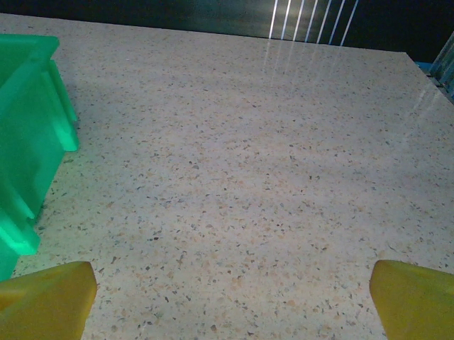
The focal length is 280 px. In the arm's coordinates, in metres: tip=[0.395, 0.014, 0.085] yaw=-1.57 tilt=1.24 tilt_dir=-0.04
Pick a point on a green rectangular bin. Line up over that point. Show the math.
Green rectangular bin: pixel (28, 135)
Where the gripper would land: (218, 336)
Gap right in the picture ≈ -0.119 m
Gap up in the picture ≈ 0.091 m
Picture right, in the arm's axes = (cos(yaw), sin(yaw)) = (cos(-1.57), sin(-1.57)) = (0.001, -1.000)
Picture up, in the arm's axes = (-sin(yaw), cos(yaw)) = (1.000, 0.001)
Move = gap right × picture right + gap up × picture up = -0.119 × (0.001, -1.000) + 0.091 × (1.000, 0.001) = (0.091, 0.119) m
Goal = tip + move = (0.395, 0.014) + (0.091, 0.119) = (0.486, 0.133) m
Distance to move = √(0.091² + 0.119²) = 0.150 m
Lined up before the move (within 0.02 m)? 0.150 ≥ 0.02, so no
